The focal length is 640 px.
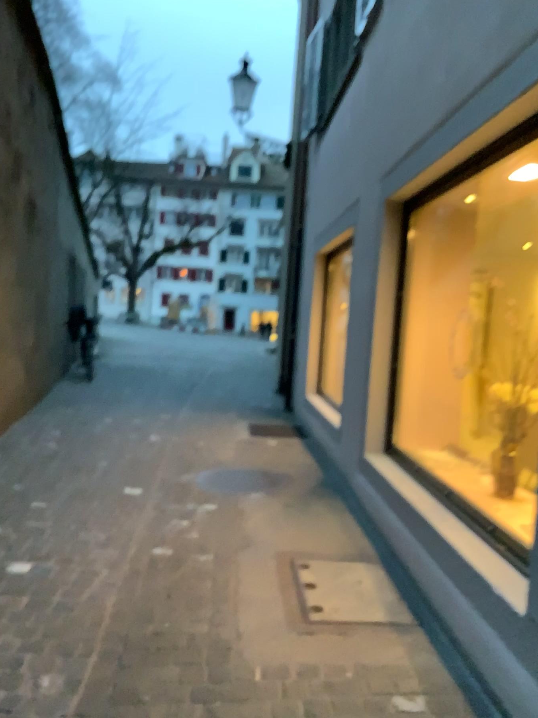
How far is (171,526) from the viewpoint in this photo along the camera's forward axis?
3.78 metres

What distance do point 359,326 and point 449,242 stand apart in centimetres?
83

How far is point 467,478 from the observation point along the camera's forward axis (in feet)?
10.4

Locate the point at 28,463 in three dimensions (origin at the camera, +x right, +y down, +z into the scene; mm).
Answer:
(-1638, 712, 4374)

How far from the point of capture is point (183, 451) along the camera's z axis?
4.99m

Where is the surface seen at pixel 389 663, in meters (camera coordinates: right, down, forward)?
(0.44, 1.11, 2.33)

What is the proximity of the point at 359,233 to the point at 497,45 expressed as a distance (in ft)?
7.47

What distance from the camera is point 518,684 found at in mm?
1889

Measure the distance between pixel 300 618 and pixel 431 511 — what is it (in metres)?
0.81

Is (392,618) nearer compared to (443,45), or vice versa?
(392,618)

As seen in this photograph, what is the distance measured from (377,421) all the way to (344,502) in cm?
60

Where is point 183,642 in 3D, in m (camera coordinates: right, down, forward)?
(-0.33, 1.10, 2.48)

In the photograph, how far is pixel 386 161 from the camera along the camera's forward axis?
3998 millimetres

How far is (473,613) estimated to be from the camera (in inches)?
89.8

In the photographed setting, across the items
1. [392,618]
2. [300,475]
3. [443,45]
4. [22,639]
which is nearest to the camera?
[22,639]

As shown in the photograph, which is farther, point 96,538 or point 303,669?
point 96,538

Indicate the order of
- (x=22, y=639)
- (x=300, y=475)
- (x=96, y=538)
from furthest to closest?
(x=300, y=475)
(x=96, y=538)
(x=22, y=639)

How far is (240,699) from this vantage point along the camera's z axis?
7.06 ft

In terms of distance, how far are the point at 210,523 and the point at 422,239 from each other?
2.29m

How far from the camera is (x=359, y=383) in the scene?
4.43m

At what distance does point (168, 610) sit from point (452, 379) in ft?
7.86

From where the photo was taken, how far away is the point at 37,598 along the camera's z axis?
2.77 meters

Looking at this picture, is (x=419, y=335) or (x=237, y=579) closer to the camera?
(x=237, y=579)
